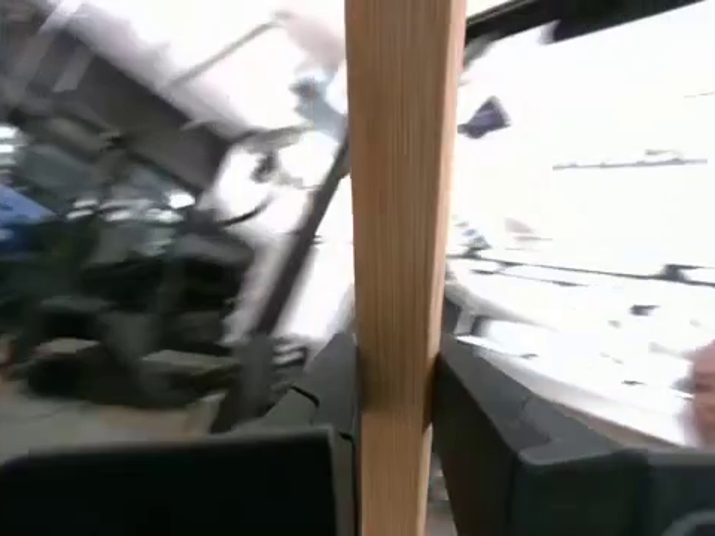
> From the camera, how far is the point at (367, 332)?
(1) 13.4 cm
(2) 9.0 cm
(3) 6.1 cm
(2) 9.0 cm
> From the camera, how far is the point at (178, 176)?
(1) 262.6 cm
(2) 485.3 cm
(2) 485.3 cm
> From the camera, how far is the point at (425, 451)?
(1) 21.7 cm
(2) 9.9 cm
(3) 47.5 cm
(2) 9.9 cm
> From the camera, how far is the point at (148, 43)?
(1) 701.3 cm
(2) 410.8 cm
(2) 410.8 cm
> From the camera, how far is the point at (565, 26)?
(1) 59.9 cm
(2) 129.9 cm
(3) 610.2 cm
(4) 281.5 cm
(1) 59.9 cm
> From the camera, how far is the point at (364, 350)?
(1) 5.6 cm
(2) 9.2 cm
(2) 9.2 cm
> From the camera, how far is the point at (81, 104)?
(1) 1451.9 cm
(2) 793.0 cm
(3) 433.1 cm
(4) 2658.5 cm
(3) 433.1 cm
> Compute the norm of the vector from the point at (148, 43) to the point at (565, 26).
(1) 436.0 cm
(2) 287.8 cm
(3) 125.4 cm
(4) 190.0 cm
(1) 436.0 cm
